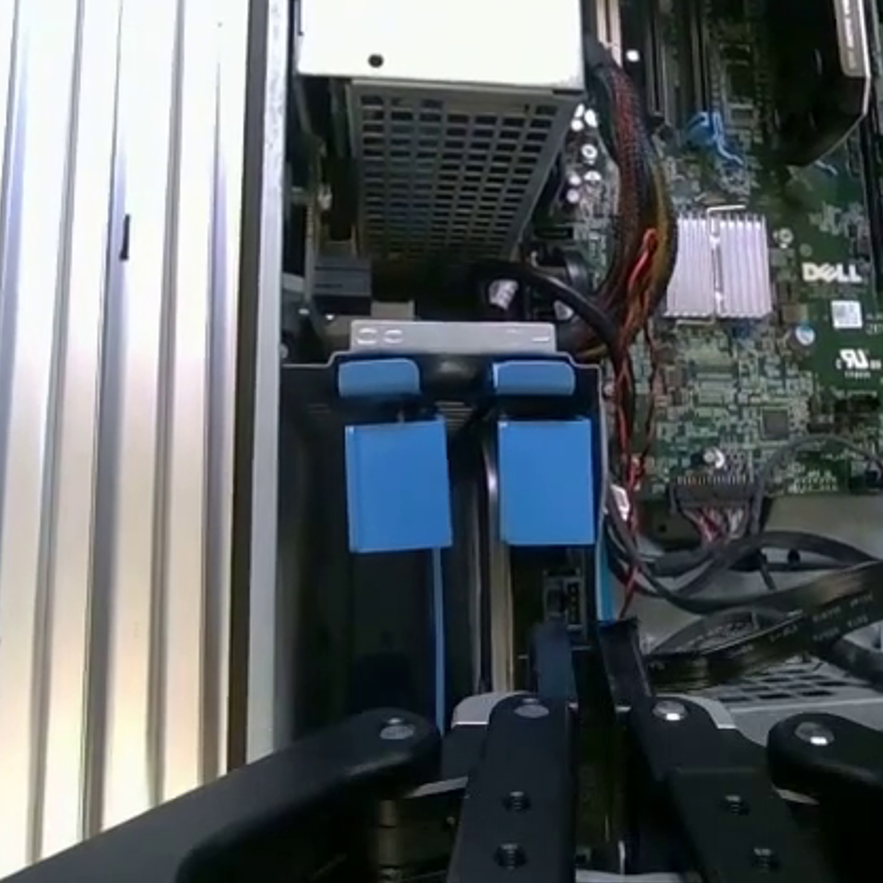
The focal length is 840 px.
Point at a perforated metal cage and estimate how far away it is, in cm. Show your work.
Position in the image: (456, 159)
Edge pixels: (359, 170), (545, 179)
Size in pixels = sqrt((545 - 359)^2 + (179 - 170)^2) = 186 px
Actual size ≈ 5.0 cm
Depth = focal length * actual size / size in pixels = 840 * 5.0 / 186 = 22.6 cm
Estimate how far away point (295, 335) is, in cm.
18.6
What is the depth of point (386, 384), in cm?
17.3
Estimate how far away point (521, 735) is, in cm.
10.0
